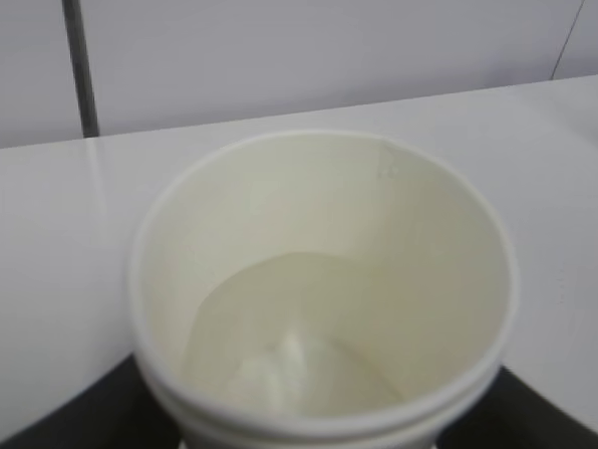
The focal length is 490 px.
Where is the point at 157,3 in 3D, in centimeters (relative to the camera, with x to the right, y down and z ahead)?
(-7.2, -11.3, 25.3)

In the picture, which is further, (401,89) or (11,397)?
(401,89)

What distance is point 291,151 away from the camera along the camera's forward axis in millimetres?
117

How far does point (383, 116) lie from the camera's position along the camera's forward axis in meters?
0.336

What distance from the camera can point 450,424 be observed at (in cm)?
10.3

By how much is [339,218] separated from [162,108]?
198 mm

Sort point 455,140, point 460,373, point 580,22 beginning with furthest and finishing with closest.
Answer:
1. point 580,22
2. point 455,140
3. point 460,373

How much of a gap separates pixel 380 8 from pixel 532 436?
30.2 centimetres

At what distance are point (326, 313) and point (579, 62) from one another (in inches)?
17.43

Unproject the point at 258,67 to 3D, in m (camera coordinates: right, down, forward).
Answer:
(-0.025, -0.097, 0.304)

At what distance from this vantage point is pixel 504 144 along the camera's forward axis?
1.055 ft

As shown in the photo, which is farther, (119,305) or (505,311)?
(119,305)

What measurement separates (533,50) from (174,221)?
0.422m

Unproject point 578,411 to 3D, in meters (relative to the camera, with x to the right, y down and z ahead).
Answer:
(0.093, 0.062, 0.165)

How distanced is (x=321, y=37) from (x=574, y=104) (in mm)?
222

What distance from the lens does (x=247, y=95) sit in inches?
12.31

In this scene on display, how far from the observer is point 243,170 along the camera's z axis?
11.4cm

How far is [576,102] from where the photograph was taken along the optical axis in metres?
0.394

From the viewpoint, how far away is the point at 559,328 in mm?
194

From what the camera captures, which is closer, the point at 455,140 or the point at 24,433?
the point at 24,433

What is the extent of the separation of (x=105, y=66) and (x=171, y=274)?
19.8 centimetres

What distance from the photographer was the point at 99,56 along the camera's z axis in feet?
0.839

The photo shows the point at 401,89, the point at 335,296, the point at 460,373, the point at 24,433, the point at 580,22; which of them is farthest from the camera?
the point at 580,22
